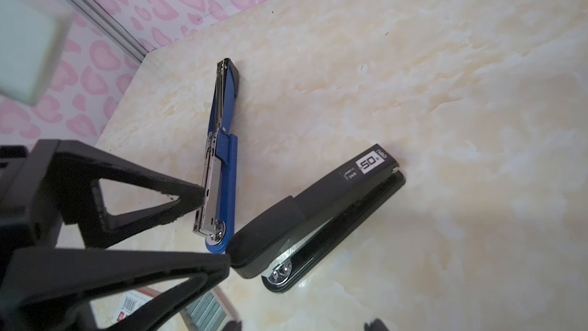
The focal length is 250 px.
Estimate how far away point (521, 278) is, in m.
0.16
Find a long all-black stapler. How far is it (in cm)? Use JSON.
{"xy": [284, 241], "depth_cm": 18.2}
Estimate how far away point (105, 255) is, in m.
0.10
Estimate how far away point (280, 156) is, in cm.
29.7
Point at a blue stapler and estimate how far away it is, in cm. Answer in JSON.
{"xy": [214, 215], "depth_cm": 28.2}
